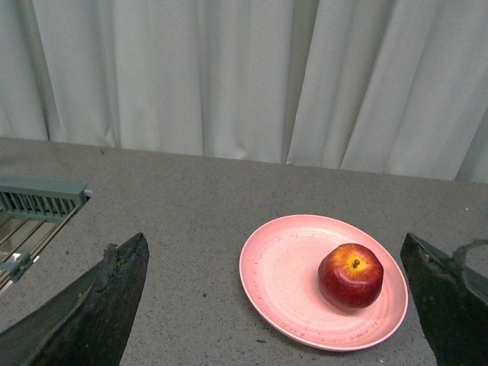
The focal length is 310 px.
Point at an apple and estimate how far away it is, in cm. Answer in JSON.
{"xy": [351, 277], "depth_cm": 36.1}
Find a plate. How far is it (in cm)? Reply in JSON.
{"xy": [282, 267], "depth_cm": 45.5}
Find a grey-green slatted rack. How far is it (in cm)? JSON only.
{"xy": [38, 197], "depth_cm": 61.5}
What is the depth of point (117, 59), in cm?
64.1
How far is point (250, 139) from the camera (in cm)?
71.0
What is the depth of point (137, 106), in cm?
69.7
